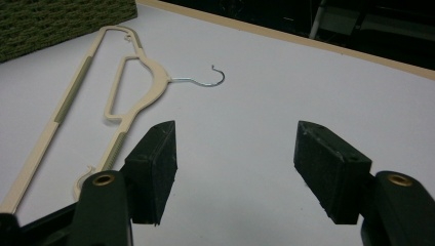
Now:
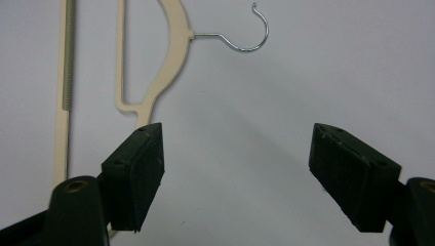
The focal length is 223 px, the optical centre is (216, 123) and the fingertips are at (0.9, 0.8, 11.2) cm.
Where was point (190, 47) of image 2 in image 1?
[168, 86]
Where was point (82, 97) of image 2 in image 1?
[74, 114]
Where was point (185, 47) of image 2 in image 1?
[164, 84]
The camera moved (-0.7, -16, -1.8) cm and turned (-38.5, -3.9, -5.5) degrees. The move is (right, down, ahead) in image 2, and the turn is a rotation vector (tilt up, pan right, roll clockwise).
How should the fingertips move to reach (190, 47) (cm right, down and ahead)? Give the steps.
Match in image 1: (168, 86)
Lens distortion: small
Without the rotation = (168, 86) rotated by (38.5, 3.9, 5.5) degrees = (181, -128)
Shift in y = -128 − 47 = -175 px
Pixels from centre = -128 − 123 = -251 px
Depth = (focal length × move down − pixels from centre × move ahead) ÷ shift = (223 × (-16) − (-251) × (-1.8)) ÷ (-175) = (-3568 − 451.8) ÷ (-175) = -4019.8 ÷ (-175) = 23.0 cm
Right of the camera = (x − centre x) × depth ÷ focal length = (190 − 216) × 23.0 ÷ 223 = -2.7 cm
Down from the camera = (y − centre y) × depth ÷ focal length = (47 − 123) × 23.0 ÷ 223 = -7.8 cm
Offset = (right, down, depth) − fingertips = (-2.7, -7.8, 23.0) − (0.9, 0.8, 11.2) = (-3.6, -8.6, 11.8) cm
Between the fingers? no
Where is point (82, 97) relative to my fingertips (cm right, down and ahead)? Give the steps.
Match in image 1: (74, 114)
Lens distortion: small
Without the rotation = (74, 114) rotated by (38.5, 3.9, 5.5) degrees = (62, -84)
Shift in y = -84 − 97 = -181 px
Pixels from centre = -84 − 123 = -207 px
Depth = (focal length × move down − pixels from centre × move ahead) ÷ shift = (223 × (-16) − (-207) × (-1.8)) ÷ (-181) = (-3568 − 372.6) ÷ (-181) = -3940.6 ÷ (-181) = 21.8 cm
Right of the camera = (x − centre x) × depth ÷ focal length = (82 − 216) × 21.8 ÷ 223 = -13.1 cm
Down from the camera = (y − centre y) × depth ÷ focal length = (97 − 123) × 21.8 ÷ 223 = -2.5 cm
Offset = (right, down, depth) − fingertips = (-13.1, -2.5, 21.8) − (0.9, 0.8, 11.2) = (-14.0, -3.3, 10.6) cm
Between the fingers? no
